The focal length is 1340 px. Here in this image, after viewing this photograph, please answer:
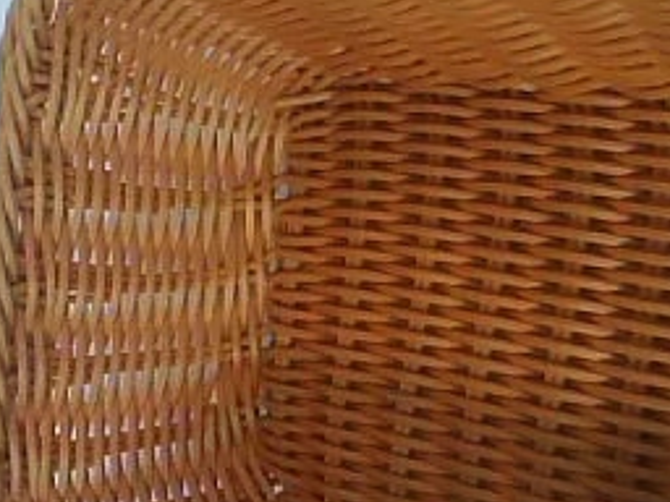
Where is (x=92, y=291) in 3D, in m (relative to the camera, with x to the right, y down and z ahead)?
(-0.063, 0.011, 0.345)

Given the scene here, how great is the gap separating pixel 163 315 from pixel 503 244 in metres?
0.096

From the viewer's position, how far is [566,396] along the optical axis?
313 millimetres

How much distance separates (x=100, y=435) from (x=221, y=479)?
0.039 m

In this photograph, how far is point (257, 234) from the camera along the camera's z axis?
373 millimetres

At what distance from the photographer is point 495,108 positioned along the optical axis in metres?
0.333

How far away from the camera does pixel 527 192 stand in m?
0.324

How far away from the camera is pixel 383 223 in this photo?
35.1 centimetres

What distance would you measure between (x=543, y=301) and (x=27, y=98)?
0.436 feet

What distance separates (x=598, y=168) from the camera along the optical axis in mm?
313

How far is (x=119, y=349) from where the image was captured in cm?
35.5

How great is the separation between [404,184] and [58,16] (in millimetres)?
96

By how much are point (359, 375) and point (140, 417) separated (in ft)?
0.201

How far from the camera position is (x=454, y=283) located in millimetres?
335

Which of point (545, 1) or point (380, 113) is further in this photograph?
point (380, 113)

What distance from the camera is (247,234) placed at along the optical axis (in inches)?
14.62

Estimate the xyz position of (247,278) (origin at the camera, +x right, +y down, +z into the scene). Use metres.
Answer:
(-0.024, 0.008, 0.372)

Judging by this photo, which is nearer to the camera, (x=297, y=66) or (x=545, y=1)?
(x=545, y=1)

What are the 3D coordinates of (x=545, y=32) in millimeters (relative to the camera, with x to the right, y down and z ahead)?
(46, -47, 294)

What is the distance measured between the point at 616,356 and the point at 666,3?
0.085m
